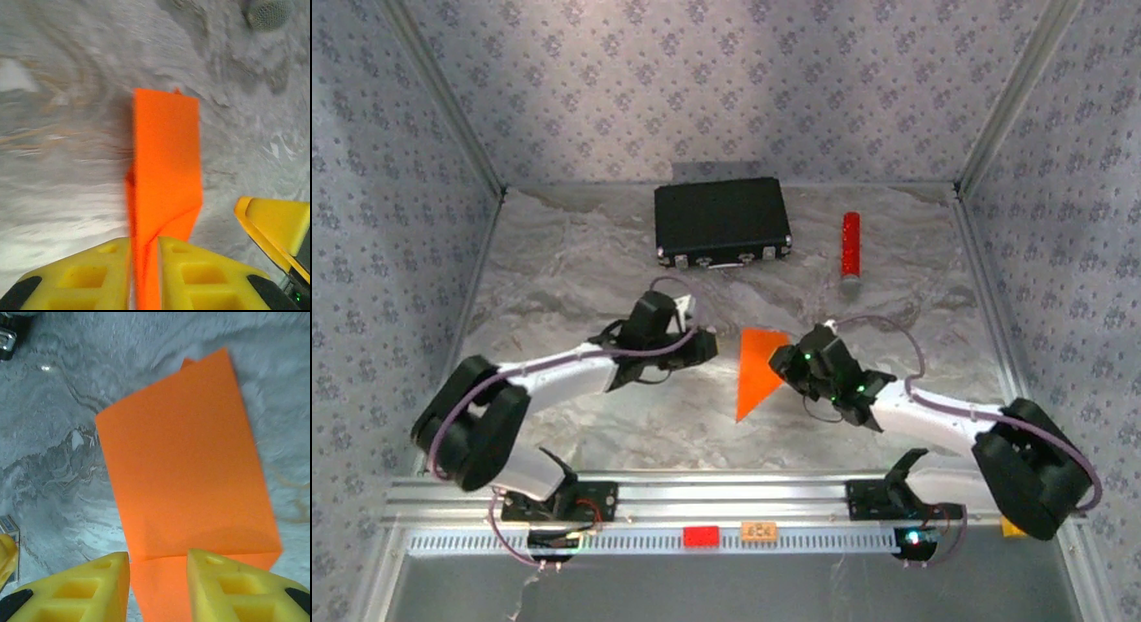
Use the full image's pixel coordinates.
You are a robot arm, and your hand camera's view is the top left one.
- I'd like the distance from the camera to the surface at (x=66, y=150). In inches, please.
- about 5.8 inches
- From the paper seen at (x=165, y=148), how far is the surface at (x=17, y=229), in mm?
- about 112 millimetres
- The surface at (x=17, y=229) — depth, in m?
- about 0.126 metres
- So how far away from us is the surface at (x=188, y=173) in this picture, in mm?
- about 222 millimetres
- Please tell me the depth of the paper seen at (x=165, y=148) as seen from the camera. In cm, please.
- about 19.4 centimetres
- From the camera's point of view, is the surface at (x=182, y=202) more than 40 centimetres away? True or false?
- false
